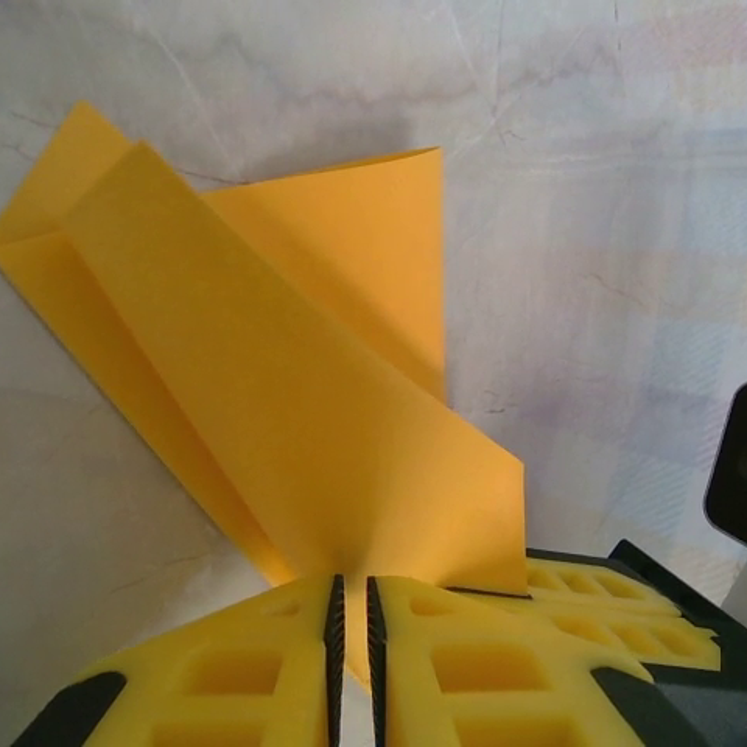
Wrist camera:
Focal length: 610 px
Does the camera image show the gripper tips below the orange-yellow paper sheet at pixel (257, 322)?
yes
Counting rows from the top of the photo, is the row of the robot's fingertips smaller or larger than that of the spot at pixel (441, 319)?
larger
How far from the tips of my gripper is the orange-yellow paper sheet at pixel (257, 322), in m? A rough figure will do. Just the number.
0.05
